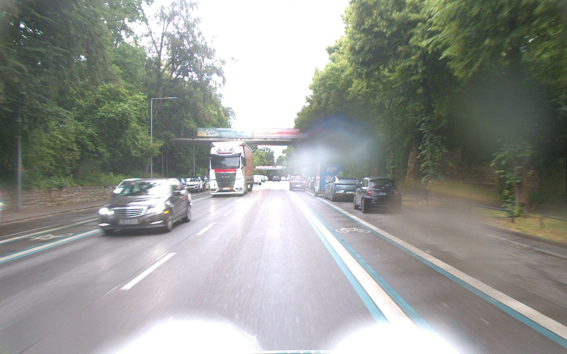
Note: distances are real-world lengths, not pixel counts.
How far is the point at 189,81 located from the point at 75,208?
2323 cm

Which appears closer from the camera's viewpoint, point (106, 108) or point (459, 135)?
point (106, 108)

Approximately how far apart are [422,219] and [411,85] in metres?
7.21

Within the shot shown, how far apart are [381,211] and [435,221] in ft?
15.9

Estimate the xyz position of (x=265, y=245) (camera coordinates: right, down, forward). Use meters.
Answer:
(-0.51, 1.51, 10.56)

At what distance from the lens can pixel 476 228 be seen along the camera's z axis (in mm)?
13902

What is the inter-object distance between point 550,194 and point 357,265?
16668 millimetres

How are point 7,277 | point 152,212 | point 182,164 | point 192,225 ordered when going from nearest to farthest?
point 7,277, point 152,212, point 192,225, point 182,164

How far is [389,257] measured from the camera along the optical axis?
361 inches

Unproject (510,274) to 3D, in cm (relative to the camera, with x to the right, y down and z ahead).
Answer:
(363, 157, 777)

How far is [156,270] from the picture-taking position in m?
7.65

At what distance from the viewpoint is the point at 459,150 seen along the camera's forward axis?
3296 cm

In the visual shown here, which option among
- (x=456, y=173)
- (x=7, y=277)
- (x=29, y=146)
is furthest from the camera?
(x=456, y=173)

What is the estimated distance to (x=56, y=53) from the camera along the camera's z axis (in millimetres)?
16893

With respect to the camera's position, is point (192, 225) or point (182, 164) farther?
point (182, 164)

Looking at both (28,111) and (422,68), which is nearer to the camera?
(28,111)

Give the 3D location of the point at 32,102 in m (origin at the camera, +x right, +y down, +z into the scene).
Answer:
(-9.71, -2.60, 18.14)

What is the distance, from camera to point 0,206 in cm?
1308

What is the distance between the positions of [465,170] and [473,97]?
758 cm

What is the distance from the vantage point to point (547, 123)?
819 inches

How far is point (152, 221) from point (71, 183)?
16949 millimetres

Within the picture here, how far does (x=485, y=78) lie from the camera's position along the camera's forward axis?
20.1m

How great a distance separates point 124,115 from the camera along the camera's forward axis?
2964 cm
